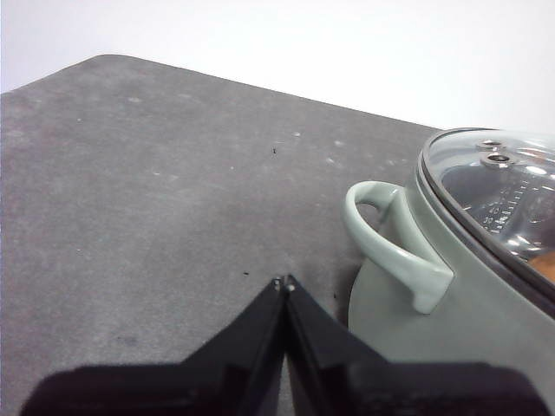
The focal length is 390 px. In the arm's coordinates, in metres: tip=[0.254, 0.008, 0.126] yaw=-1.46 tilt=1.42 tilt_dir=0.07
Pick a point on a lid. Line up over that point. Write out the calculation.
Lid: at (494, 186)
Where the gripper would land: below the image
Offset right in the image ≈ 0.152 m
Offset up in the image ≈ 0.145 m
Image right, in the arm's axes = (cos(yaw), sin(yaw)) = (cos(-1.46), sin(-1.46)) = (0.111, -0.994)
Image up, in the arm's axes = (-sin(yaw), cos(yaw)) = (0.994, 0.111)
Move = offset right × image right + offset up × image up = 0.152 × (0.111, -0.994) + 0.145 × (0.994, 0.111) = (0.161, -0.135) m
Target = tip + move = (0.254, 0.008) + (0.161, -0.135) = (0.415, -0.127) m
Distance to move = √(0.161² + (-0.135)²) = 0.210 m
Already lined up (within 0.02 m)? 0.210 ≥ 0.02, so no
